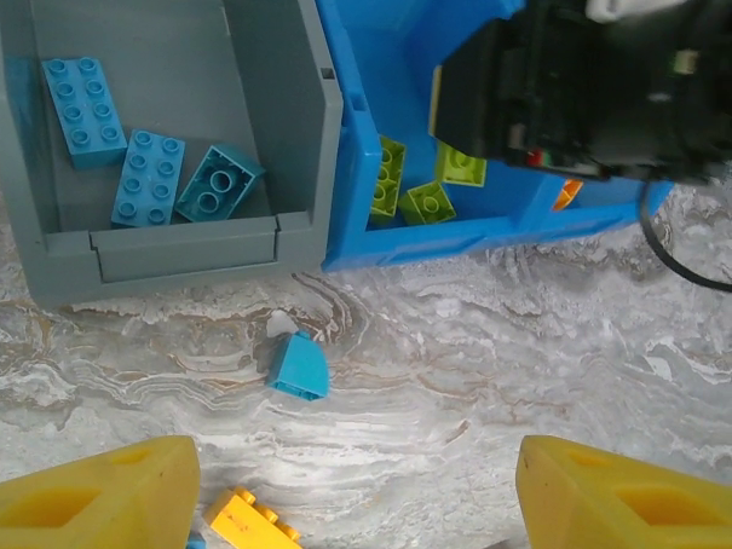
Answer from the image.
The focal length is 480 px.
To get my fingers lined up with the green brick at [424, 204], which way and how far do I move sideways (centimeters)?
Right by 5.0 centimetres
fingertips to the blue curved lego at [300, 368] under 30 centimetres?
Yes
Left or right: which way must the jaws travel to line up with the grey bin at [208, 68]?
Left
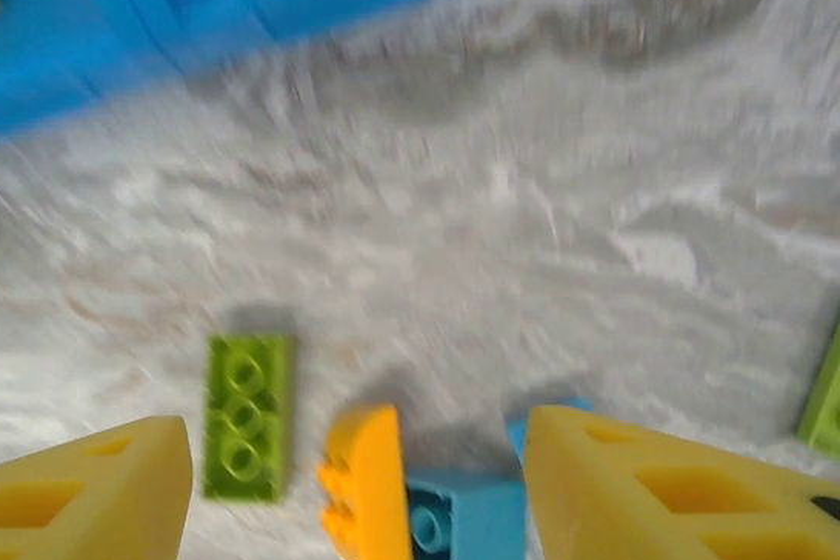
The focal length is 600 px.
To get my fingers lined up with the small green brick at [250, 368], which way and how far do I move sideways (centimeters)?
Left by 4.1 centimetres
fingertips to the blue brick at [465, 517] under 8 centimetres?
No
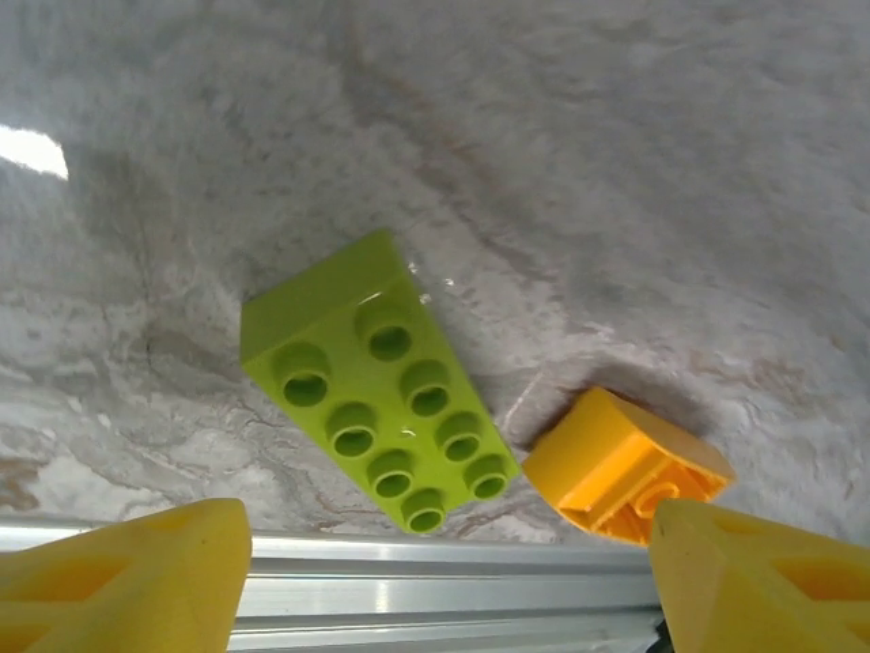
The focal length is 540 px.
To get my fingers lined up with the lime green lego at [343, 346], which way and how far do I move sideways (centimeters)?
Left by 1.8 centimetres
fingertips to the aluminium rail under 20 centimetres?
Yes
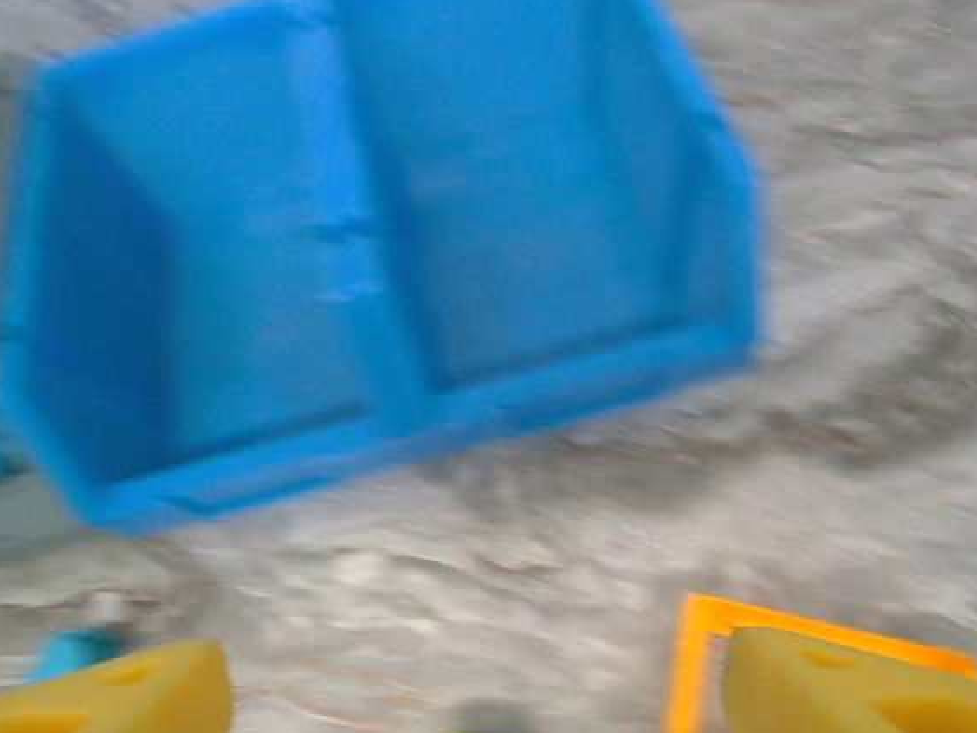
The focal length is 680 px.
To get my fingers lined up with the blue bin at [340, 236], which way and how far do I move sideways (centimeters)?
Left by 5.0 centimetres
